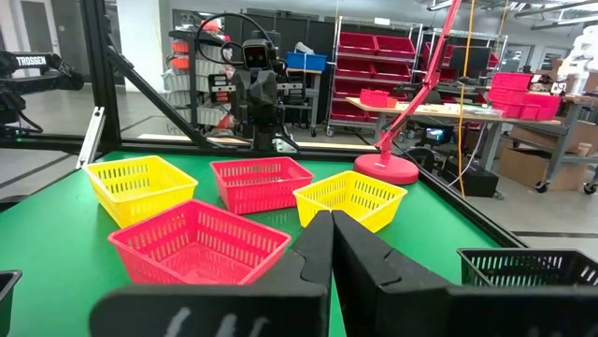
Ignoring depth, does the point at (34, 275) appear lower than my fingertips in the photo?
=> yes
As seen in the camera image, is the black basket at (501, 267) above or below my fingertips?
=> below
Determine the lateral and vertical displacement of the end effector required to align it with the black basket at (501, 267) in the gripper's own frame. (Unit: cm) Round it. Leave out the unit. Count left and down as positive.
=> (-22, 17)
